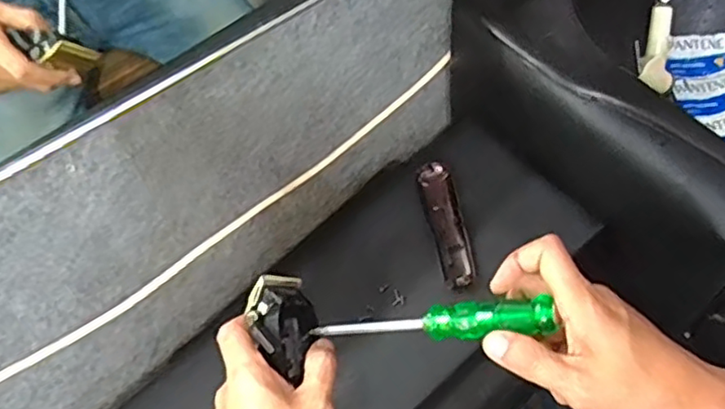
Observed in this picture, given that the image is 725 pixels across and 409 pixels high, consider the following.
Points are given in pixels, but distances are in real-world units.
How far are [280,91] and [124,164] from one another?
0.510 feet

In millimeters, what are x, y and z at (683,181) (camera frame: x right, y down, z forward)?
(293, -21, 549)

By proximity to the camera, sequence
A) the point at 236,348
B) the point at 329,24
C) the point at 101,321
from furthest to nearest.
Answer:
1. the point at 101,321
2. the point at 329,24
3. the point at 236,348

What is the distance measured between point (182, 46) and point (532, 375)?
0.847 m

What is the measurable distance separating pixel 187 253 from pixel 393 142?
28.6 cm

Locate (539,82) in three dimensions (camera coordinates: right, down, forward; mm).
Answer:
(180, -123, 629)

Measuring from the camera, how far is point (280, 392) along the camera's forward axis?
1.436 feet

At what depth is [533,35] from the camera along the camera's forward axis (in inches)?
24.61

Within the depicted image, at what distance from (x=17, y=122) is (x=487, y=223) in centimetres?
66.7

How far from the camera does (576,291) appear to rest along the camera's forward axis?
1.227 ft

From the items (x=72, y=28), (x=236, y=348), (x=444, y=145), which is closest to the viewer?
(x=236, y=348)

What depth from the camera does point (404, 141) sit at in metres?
0.832

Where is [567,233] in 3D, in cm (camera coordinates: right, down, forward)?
(22.9, 3.3, 68.5)

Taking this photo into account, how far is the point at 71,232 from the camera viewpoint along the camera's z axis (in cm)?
58.5

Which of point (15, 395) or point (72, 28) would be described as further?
point (72, 28)

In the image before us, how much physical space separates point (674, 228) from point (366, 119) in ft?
1.185

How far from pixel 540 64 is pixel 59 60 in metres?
0.465

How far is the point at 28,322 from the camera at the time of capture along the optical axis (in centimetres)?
62.4

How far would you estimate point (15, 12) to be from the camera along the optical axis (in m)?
0.684

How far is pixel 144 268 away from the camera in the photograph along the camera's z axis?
675mm

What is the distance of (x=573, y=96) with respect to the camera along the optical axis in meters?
0.609

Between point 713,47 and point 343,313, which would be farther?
point 713,47
